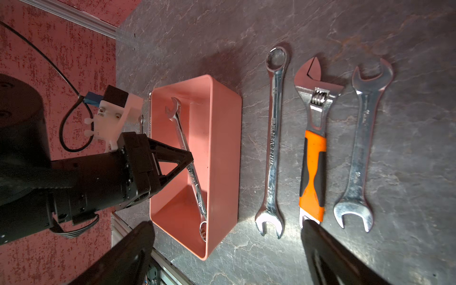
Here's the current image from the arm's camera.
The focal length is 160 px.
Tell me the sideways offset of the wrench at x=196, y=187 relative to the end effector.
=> I'd say 50 millimetres left.
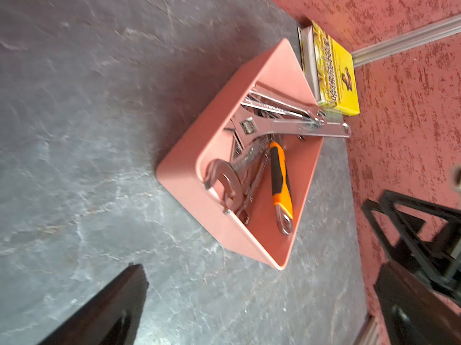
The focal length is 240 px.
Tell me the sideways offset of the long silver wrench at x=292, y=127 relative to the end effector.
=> I'd say 46 millimetres right.
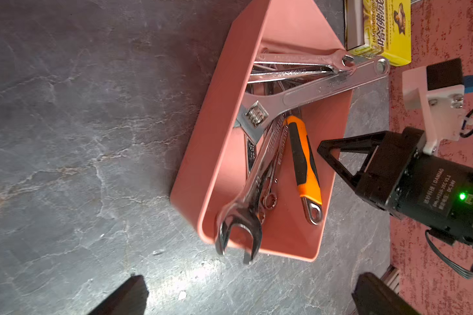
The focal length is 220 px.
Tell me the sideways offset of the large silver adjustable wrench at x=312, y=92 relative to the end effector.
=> I'd say 73 millimetres right.
